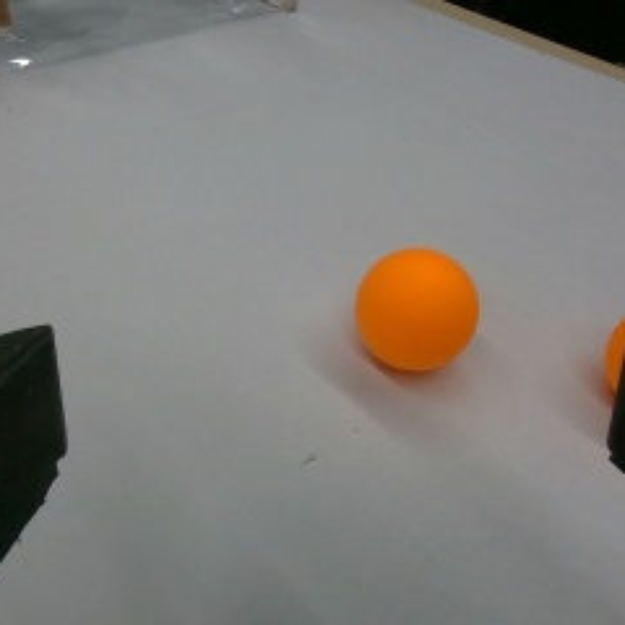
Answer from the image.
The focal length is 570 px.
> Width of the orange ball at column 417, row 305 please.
3.7 cm
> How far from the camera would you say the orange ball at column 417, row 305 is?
17.1 cm
